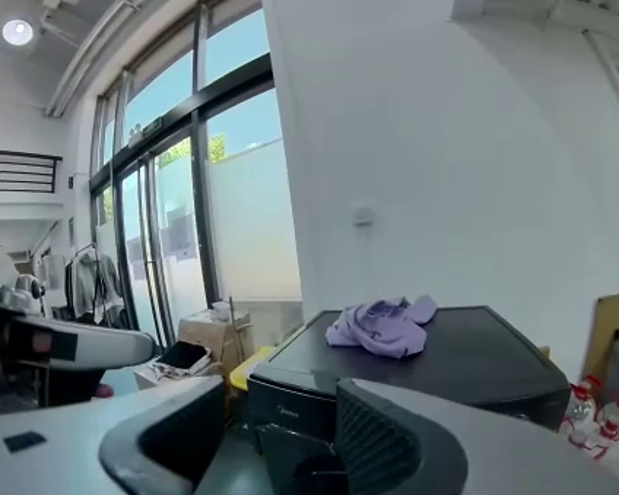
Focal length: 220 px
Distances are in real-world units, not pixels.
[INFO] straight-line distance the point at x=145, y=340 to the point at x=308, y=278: 1072mm
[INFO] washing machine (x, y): x=431, y=375
